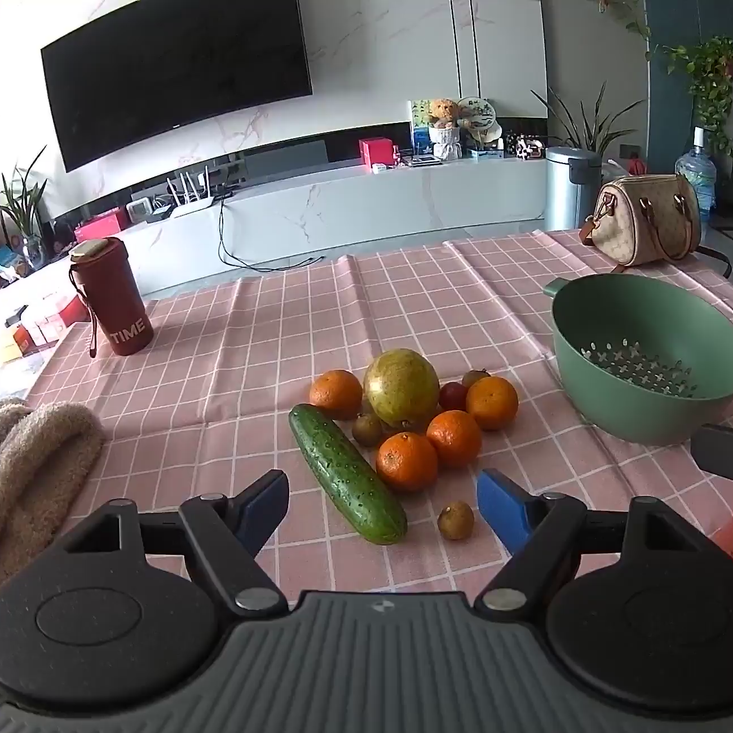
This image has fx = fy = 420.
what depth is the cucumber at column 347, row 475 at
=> About 28.0 cm.
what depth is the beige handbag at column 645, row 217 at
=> About 50.5 cm.
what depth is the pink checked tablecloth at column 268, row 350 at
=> About 47.3 cm.
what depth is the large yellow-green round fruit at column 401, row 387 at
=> About 32.1 cm.
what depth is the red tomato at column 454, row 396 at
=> About 34.9 cm.
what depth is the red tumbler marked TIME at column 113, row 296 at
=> About 46.0 cm.
